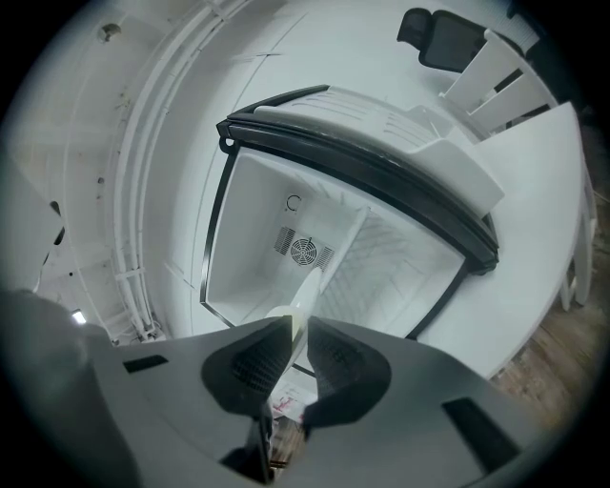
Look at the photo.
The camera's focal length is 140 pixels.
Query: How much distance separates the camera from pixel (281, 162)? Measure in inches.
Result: 7.9in
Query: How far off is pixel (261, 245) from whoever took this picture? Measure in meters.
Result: 0.450m
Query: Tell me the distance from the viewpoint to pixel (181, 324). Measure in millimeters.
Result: 1693mm
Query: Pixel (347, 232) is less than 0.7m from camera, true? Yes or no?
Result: Yes
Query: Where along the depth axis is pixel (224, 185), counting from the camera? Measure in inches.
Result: 9.2in
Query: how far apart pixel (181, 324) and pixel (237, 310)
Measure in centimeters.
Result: 243.9cm
